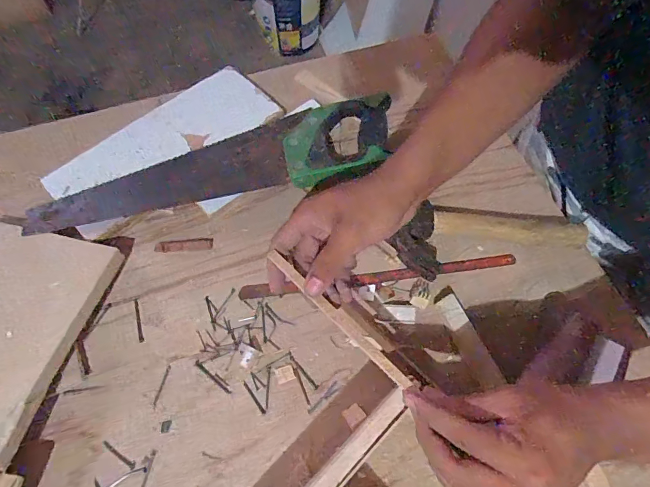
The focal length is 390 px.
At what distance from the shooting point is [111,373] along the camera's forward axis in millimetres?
390

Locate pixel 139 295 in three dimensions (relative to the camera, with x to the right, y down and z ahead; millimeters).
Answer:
(-204, 57, 425)

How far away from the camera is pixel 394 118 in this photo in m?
0.544

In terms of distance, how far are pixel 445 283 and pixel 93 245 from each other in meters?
0.389

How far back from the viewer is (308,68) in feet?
1.859

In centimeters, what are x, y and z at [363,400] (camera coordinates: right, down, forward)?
(3.8, 15.1, 37.3)

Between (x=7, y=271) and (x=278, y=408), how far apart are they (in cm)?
32.0

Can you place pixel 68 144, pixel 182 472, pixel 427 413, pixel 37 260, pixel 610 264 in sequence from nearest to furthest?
pixel 427 413, pixel 182 472, pixel 37 260, pixel 610 264, pixel 68 144

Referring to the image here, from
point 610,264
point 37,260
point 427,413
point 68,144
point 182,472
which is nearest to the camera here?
point 427,413

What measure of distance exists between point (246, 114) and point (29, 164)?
0.298 meters

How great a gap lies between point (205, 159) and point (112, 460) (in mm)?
328

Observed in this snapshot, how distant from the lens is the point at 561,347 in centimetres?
38.0

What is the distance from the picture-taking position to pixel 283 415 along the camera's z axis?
1.231 feet

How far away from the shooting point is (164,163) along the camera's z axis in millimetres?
473

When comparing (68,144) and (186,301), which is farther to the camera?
(68,144)

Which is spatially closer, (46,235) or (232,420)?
(232,420)

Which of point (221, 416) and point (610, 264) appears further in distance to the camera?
point (610, 264)

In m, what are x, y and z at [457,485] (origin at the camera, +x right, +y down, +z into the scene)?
(0.095, 0.173, 0.277)

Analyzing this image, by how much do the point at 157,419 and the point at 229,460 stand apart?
0.264ft

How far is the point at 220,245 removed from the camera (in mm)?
449

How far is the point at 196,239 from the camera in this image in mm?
450

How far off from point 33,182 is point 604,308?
2.281ft

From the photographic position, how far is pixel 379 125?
503mm
